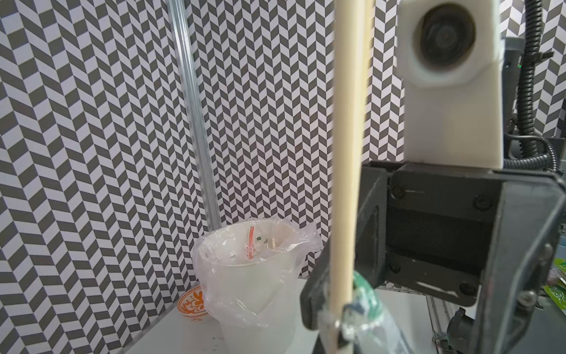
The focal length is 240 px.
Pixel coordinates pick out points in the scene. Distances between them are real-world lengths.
direct distance the spot at (226, 114)–the spot at (232, 50): 16 cm
the spot at (302, 33) depth estimate: 64 cm
the spot at (226, 114) depth: 76 cm
camera depth of the spot at (113, 293): 58 cm
measured depth of the spot at (35, 122): 48 cm
the spot at (363, 193) ↔ the spot at (248, 93) distance: 65 cm
farther from viewpoint the spot at (363, 193) vs the spot at (232, 50): The spot at (232, 50)
